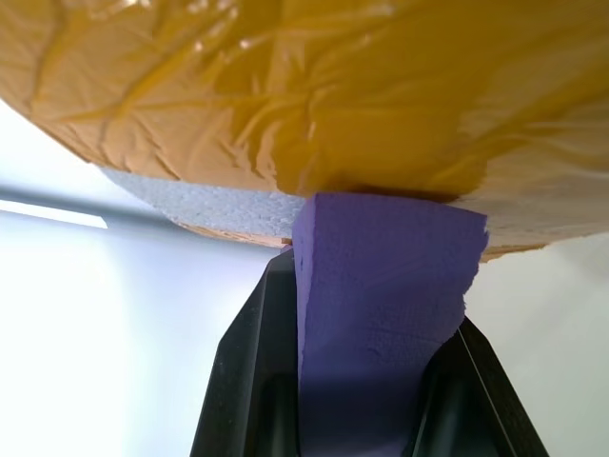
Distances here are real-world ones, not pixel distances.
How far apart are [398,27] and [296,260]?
0.042m

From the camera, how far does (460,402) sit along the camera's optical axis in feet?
0.200

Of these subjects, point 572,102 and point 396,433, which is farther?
point 396,433

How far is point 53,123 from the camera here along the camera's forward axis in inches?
2.42

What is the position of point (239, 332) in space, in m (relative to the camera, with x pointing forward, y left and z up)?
(0.067, 0.012, -0.018)

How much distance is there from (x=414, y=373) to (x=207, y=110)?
0.173ft

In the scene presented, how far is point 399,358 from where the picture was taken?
6.1 cm

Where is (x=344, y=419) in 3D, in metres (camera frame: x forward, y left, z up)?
(0.064, -0.007, -0.033)

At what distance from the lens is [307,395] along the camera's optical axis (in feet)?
0.202

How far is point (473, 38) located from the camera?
0.036 meters

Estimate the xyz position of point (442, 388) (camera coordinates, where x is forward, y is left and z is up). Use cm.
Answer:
(6.2, -2.3, -2.6)

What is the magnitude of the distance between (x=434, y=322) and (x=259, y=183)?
3.7cm

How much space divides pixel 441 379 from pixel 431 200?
3.0 cm

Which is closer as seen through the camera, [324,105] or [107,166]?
[324,105]

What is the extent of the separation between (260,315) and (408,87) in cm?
4.6

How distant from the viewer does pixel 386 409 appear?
65 millimetres

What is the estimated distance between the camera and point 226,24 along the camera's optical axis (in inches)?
1.55

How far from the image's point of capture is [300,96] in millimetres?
45

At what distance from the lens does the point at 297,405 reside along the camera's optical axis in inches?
2.37
